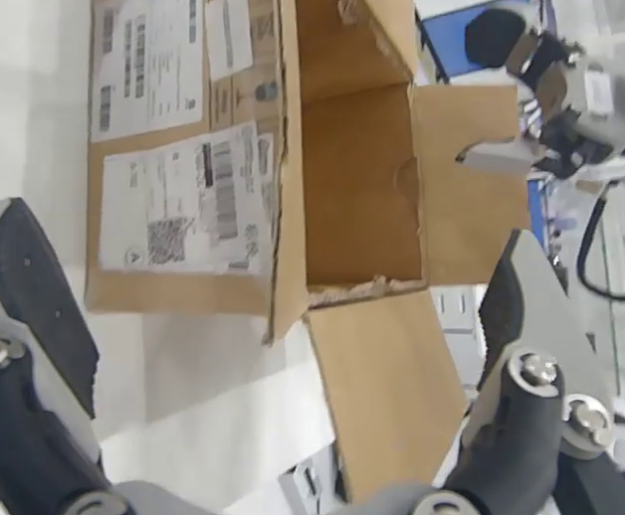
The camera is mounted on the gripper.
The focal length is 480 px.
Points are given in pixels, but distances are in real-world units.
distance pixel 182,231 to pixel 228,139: 2.3 inches
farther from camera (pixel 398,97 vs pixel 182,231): pixel 398,97
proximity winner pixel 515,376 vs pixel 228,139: pixel 515,376
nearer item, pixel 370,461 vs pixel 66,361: pixel 66,361
